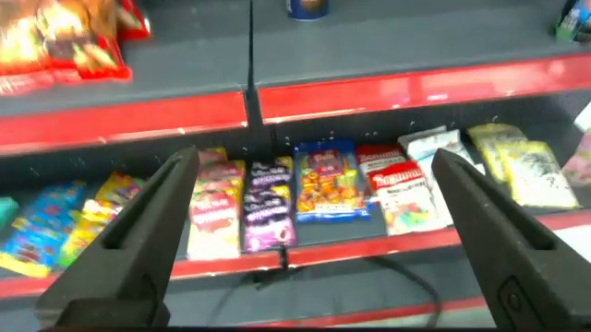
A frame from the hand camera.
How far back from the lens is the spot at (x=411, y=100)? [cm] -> The depth is 35.2 cm.
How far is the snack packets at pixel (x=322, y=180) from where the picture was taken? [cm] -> It's about 70.3 cm away.
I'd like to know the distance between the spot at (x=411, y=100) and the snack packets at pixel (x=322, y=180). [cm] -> Estimated: 37.2 cm.
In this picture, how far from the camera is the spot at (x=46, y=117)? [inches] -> I'd estimate 13.8 in.
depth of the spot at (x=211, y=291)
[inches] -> 38.7 in, roughly.
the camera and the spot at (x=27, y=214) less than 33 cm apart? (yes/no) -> No
